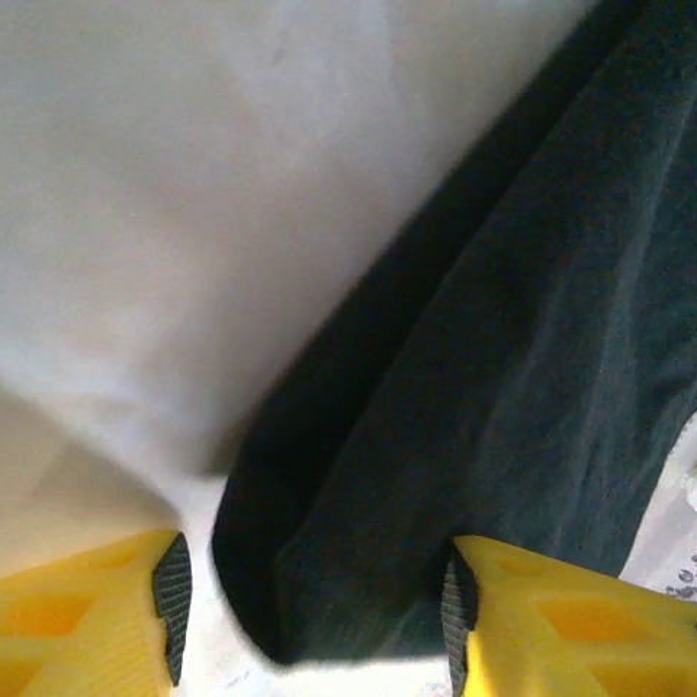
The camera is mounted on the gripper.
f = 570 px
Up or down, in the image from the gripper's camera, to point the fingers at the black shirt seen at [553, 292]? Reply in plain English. The gripper, to aim squarely at the black shirt seen at [553, 292], must move in the image up.
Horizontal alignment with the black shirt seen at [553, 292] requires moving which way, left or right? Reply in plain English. Compared with the jaws, the black shirt seen at [553, 292] is off to the right.
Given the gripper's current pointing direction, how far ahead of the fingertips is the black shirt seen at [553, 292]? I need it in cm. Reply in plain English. For the fingertips to be even with the black shirt seen at [553, 292], the arm must advance 2.1 centimetres.
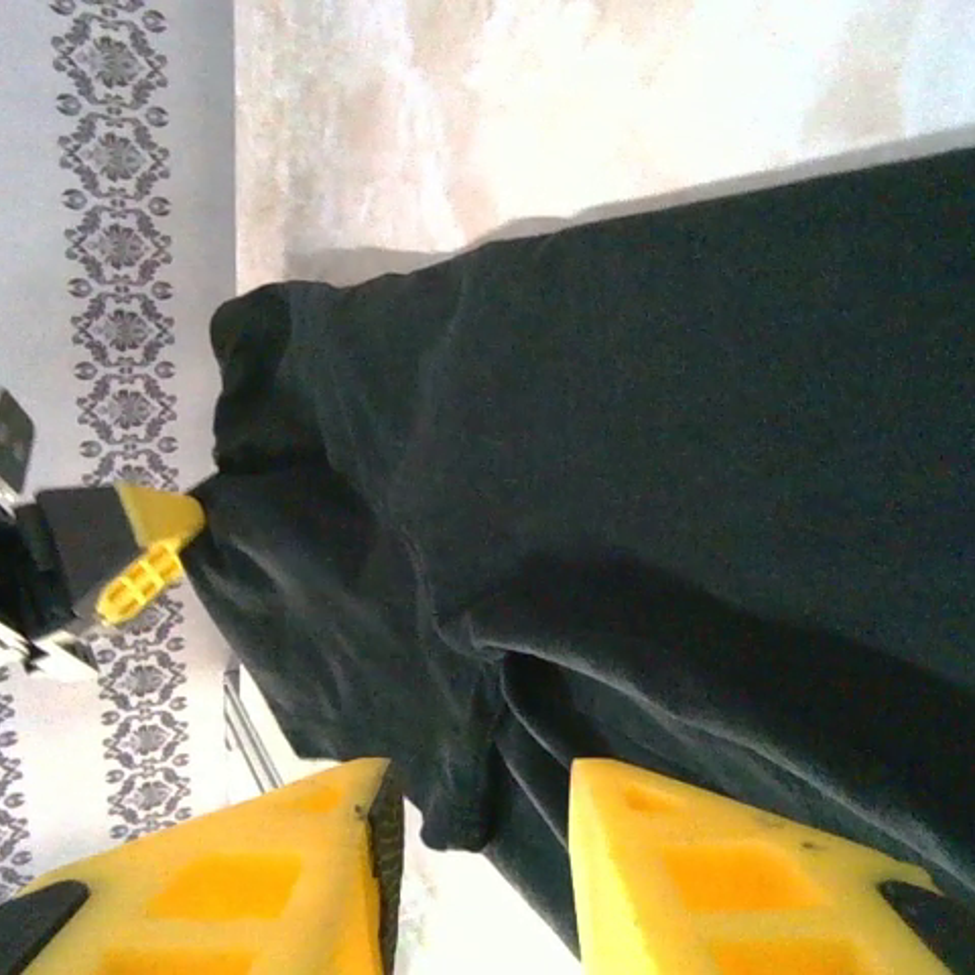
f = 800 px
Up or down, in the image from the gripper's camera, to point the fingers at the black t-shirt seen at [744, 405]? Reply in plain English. The gripper, to aim squarely at the black t-shirt seen at [744, 405], must move in the image up.
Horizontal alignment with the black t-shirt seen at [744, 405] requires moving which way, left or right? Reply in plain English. Compared with the jaws, the black t-shirt seen at [744, 405] is off to the right.
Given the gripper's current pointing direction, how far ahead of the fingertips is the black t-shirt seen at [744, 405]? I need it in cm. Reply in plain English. For the fingertips to be even with the black t-shirt seen at [744, 405], the arm must advance 10.6 centimetres.
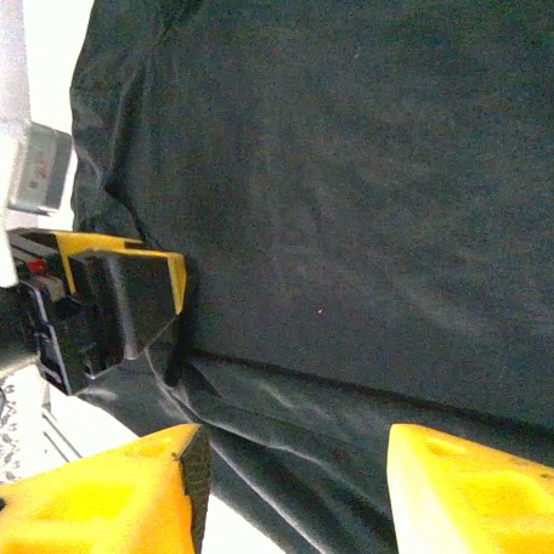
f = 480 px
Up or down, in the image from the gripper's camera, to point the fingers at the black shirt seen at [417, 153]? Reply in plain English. The gripper, to aim squarely at the black shirt seen at [417, 153], must move in the image up.
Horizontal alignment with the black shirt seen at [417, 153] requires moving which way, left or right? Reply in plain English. Compared with the jaws, the black shirt seen at [417, 153] is off to the right.
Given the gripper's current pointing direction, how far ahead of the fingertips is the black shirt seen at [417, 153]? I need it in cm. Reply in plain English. For the fingertips to be even with the black shirt seen at [417, 153], the arm must advance 13.5 centimetres.
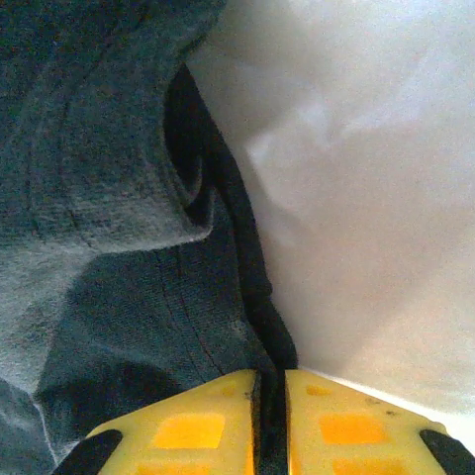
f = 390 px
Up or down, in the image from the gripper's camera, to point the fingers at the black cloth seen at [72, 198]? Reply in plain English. The gripper, to aim squarely at the black cloth seen at [72, 198], must move in the image up.
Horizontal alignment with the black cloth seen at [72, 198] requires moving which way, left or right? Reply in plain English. Compared with the jaws, the black cloth seen at [72, 198] is off to the left.
